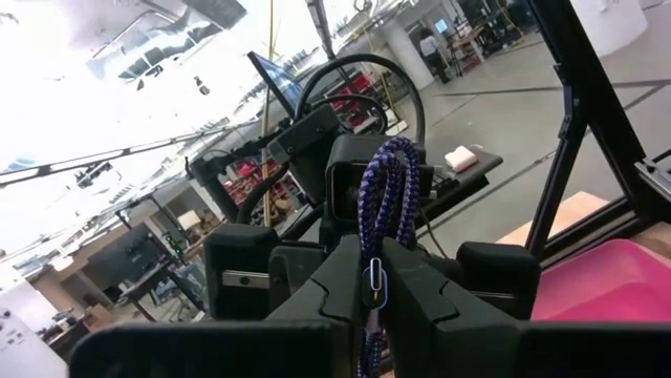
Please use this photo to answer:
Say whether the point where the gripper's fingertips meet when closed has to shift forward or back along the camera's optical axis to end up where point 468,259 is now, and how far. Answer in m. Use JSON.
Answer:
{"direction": "forward", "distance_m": 0.068}

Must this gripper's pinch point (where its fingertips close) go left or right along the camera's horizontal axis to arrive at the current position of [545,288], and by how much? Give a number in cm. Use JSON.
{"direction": "right", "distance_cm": 29.6}

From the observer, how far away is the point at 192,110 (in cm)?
419.1

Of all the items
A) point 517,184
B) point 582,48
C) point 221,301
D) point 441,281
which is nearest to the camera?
point 441,281

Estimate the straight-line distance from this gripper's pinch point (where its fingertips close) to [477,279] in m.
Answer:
0.096

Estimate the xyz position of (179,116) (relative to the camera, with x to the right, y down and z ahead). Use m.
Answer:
(-1.962, -0.941, 4.180)

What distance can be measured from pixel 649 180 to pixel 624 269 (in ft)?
0.436

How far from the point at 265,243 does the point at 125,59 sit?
408.7 centimetres

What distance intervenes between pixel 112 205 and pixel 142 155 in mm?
754

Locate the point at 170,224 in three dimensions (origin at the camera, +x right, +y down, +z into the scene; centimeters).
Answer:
(-221.7, 42.1, 446.0)

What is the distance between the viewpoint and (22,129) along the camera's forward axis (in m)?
3.108

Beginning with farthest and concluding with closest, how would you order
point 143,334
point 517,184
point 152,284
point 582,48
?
point 152,284, point 517,184, point 582,48, point 143,334

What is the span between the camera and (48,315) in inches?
164.73

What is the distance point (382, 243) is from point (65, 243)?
212.02 inches

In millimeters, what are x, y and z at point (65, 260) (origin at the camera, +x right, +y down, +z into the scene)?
(-3447, 867, 4241)

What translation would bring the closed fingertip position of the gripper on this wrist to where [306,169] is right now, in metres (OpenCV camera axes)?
(-0.034, -0.036, 0.146)

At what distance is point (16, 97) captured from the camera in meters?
2.900

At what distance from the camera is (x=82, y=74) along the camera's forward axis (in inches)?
127.05

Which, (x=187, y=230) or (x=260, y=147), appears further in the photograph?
(x=187, y=230)

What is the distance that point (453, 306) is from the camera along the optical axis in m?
0.063

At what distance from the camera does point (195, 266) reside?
13.863 feet

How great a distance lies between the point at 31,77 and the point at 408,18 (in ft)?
14.315

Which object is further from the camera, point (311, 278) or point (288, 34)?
point (288, 34)

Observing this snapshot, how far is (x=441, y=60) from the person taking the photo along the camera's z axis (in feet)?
16.498

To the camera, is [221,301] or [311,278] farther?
[221,301]

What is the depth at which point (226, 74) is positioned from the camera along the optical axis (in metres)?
4.105

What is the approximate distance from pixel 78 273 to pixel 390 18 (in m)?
5.418
